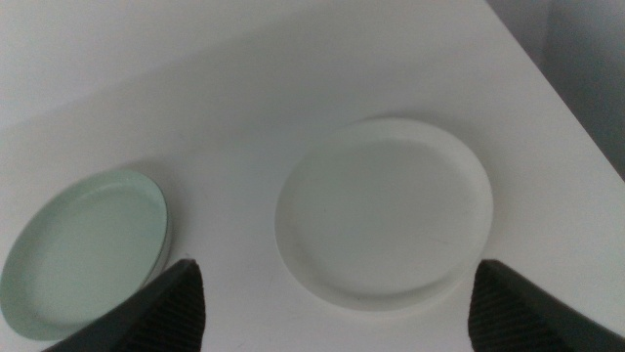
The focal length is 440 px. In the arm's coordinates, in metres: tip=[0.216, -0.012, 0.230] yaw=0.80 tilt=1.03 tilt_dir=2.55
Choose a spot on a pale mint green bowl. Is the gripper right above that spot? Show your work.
Pale mint green bowl: pixel (90, 249)
Going straight down, the gripper lands: below the image
Error right in the image ≈ -0.311 m
Error up in the image ≈ 0.174 m
Image right, in the arm's axes = (cos(yaw), sin(yaw)) = (cos(0.80), sin(0.80)) = (0.697, 0.717)
Image up, in the arm's axes = (-sin(yaw), cos(yaw)) = (-0.717, 0.697)
Move = error right * image right + error up * image up = -0.311 * (0.697, 0.717) + 0.174 * (-0.717, 0.697) = (-0.342, -0.102) m
Target = tip + move = (0.216, -0.012) + (-0.342, -0.102) = (-0.126, -0.114) m
Distance to move = sqrt((-0.342)^2 + (-0.102)^2) = 0.357 m
Lined up (within 0.02 m)? 0.357 >= 0.02, so no
